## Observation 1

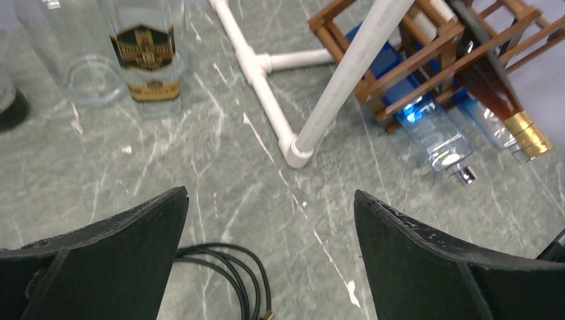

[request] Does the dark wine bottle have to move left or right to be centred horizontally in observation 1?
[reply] Left.
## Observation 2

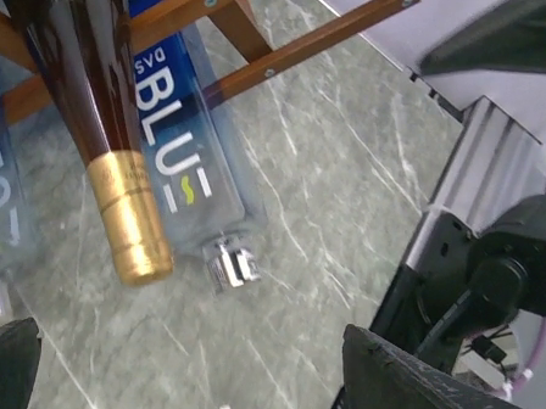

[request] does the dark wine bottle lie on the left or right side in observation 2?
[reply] Left.
